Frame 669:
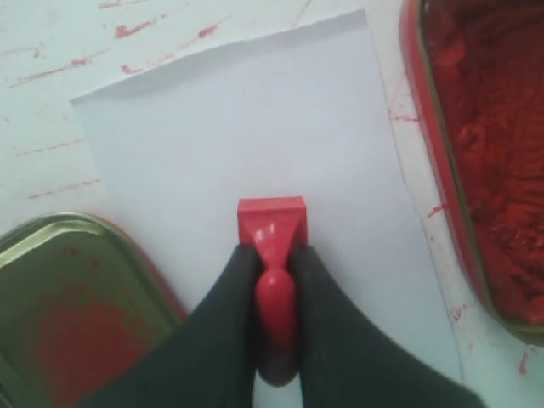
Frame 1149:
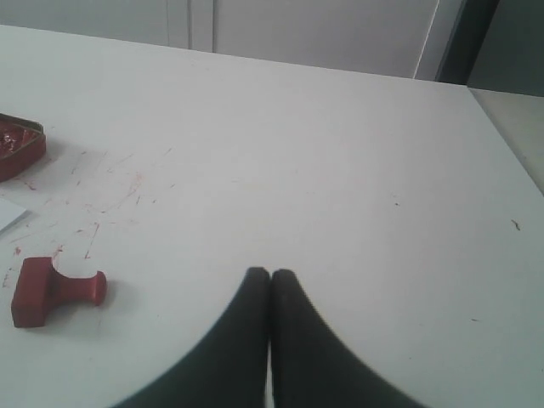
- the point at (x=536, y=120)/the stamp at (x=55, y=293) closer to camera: the stamp at (x=55, y=293)
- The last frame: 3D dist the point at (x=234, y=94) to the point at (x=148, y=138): 15.6 cm
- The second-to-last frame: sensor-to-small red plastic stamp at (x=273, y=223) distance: 11.5 cm
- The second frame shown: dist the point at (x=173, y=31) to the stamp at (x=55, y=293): 65.4 cm
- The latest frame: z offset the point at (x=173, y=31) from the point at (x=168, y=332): 54.1 cm
